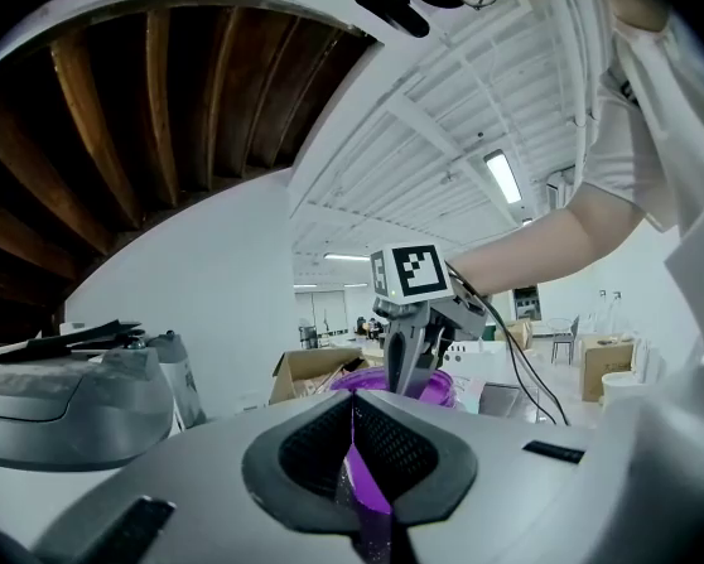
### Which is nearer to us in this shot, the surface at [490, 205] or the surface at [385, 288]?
Looks like the surface at [385, 288].

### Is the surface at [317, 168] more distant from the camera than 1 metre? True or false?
true

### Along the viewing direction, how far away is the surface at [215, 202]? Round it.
Its depth is about 1.2 metres.

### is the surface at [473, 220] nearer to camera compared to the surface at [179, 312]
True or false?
false

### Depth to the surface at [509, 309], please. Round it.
It's roughly 4.4 metres from the lens.

